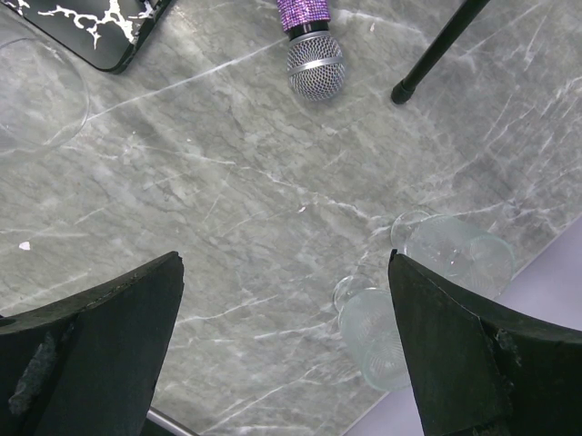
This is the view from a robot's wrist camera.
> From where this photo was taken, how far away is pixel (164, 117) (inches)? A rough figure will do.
approximately 13 inches
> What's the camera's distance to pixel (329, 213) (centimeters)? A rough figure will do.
approximately 38 centimeters
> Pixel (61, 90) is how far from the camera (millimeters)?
approximately 302 millimeters
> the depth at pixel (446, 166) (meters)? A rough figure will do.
approximately 0.39 meters
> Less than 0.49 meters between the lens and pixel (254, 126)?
yep
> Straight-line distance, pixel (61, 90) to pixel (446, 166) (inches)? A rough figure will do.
approximately 15 inches
